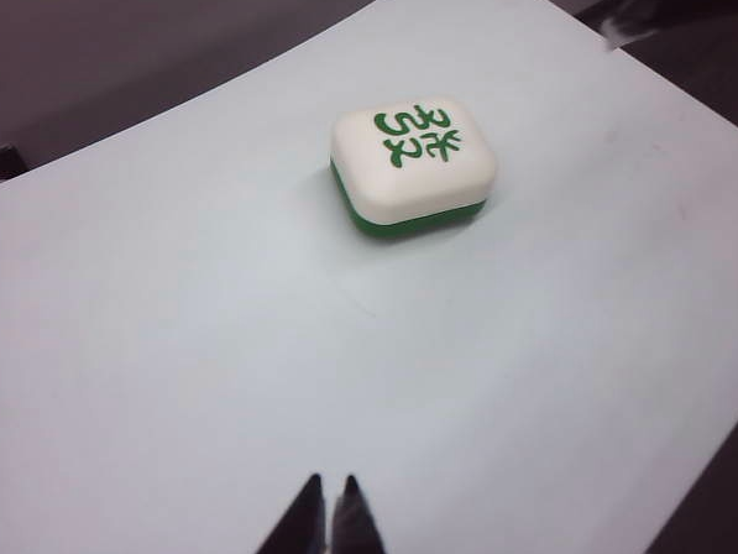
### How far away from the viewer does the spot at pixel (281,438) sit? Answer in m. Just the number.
0.317

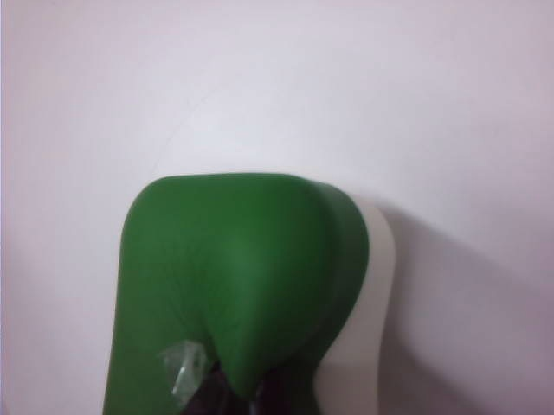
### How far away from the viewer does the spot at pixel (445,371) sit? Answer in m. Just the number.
0.126

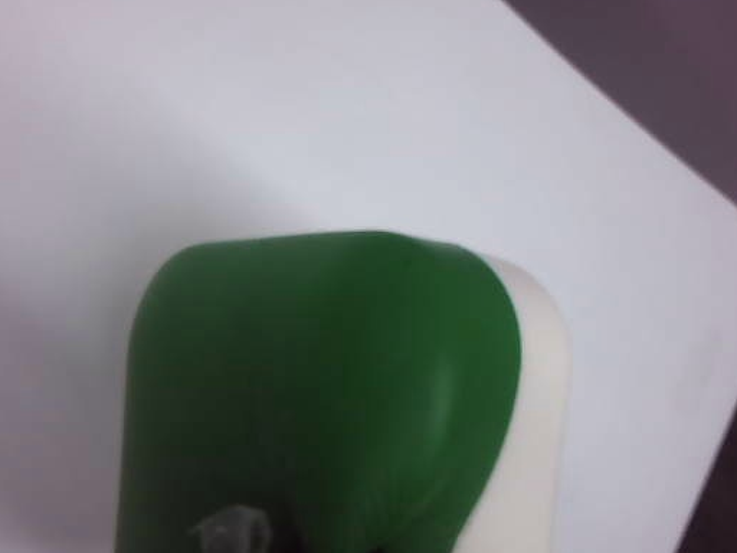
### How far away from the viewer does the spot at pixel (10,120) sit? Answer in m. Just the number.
0.169

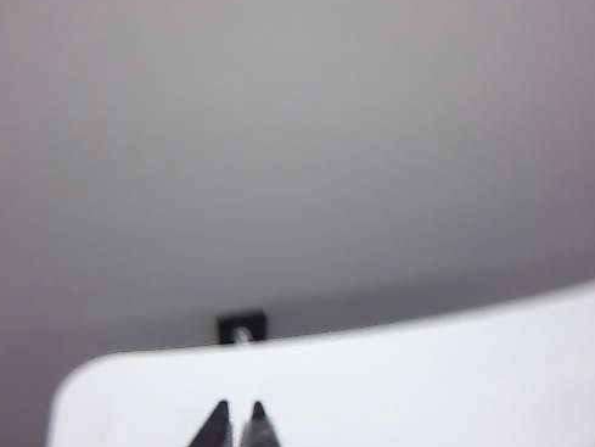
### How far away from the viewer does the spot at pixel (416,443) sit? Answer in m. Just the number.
0.453

